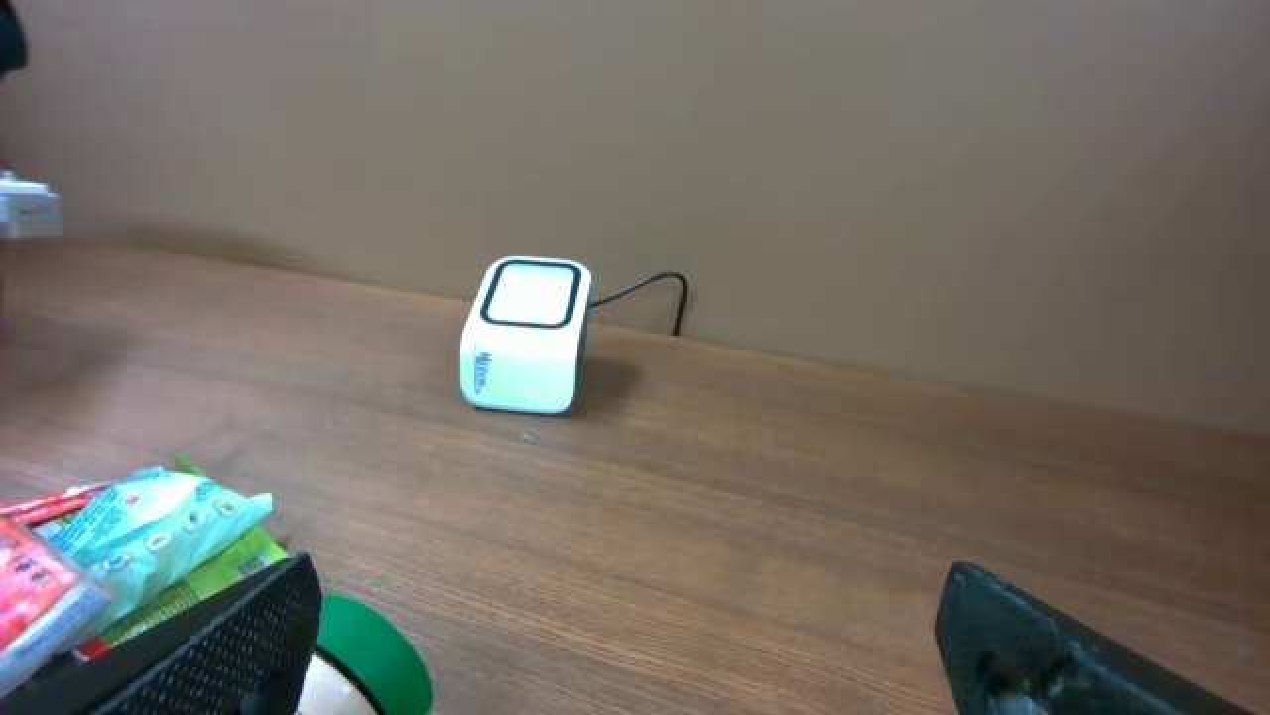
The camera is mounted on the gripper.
- Does the white scanner seen at (522, 344) surpass 6 centimeters in width? (yes/no)
= Yes.
- So which is further, the white scanner seen at (522, 344) or the green lid seen at (368, 646)?
= white scanner
